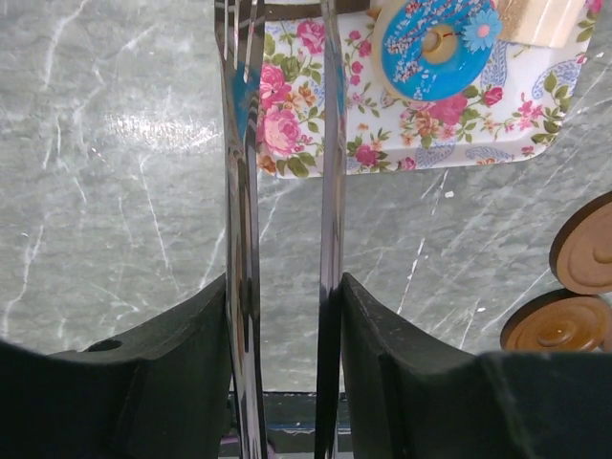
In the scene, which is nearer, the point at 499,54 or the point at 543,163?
the point at 499,54

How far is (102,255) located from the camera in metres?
0.302

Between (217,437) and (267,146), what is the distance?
0.627 feet

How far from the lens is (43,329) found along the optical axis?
1.114ft

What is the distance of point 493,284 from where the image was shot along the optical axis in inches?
13.88

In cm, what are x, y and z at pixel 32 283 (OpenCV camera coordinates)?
(-22.9, 4.3, 31.2)

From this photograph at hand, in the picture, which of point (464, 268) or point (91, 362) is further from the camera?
point (464, 268)

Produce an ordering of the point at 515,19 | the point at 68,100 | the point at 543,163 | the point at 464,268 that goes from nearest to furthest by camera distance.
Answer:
the point at 515,19 → the point at 68,100 → the point at 543,163 → the point at 464,268

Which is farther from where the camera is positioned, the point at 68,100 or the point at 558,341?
the point at 558,341

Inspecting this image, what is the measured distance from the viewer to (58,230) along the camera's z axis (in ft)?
0.941

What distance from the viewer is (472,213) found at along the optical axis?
0.308 metres

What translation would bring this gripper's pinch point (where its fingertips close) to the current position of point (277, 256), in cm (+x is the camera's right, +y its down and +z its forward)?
(-1.7, 0.3, 16.7)

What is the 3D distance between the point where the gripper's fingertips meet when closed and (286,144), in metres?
0.137

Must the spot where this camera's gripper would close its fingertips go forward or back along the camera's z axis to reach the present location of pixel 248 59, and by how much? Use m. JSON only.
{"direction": "back", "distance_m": 0.029}

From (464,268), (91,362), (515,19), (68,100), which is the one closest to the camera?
(91,362)

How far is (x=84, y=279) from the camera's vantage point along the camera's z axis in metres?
0.313

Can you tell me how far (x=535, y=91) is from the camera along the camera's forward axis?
25.4 cm

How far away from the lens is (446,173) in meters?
0.286

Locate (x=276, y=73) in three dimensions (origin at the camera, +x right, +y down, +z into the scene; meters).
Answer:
(-0.018, -0.100, 0.235)

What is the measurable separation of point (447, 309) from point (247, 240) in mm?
302

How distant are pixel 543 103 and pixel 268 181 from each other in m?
0.201

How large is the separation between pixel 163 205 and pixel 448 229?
0.231 meters

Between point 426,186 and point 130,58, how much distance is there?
224mm

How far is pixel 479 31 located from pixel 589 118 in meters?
0.140

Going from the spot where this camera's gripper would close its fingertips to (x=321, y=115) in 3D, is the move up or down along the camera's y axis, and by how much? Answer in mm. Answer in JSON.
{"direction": "up", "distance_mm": 96}

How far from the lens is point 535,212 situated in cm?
31.2

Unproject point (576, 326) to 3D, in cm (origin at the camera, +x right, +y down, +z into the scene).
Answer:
(27.9, 9.7, 38.1)
